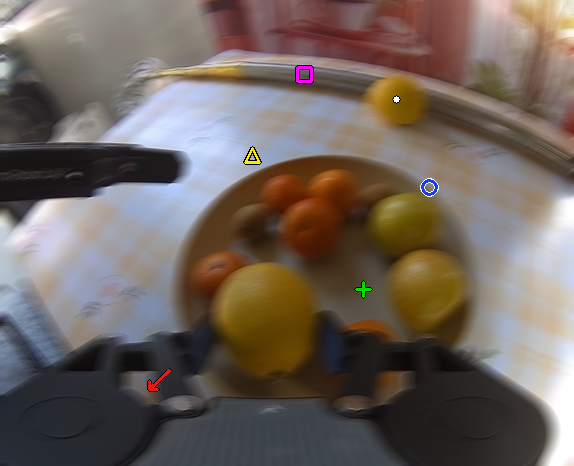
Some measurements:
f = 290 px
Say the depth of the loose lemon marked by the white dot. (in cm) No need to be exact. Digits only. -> 27
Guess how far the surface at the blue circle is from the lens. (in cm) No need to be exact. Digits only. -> 24
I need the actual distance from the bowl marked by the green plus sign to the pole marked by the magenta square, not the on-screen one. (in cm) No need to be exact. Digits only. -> 31
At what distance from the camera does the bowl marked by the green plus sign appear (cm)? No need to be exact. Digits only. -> 19
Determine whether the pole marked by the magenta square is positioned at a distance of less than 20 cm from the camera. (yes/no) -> No
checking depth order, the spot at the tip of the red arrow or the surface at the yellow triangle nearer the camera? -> spot at the tip of the red arrow
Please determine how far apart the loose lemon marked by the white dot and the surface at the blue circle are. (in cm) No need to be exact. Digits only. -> 10
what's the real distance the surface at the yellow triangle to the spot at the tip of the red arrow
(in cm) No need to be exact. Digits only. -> 24
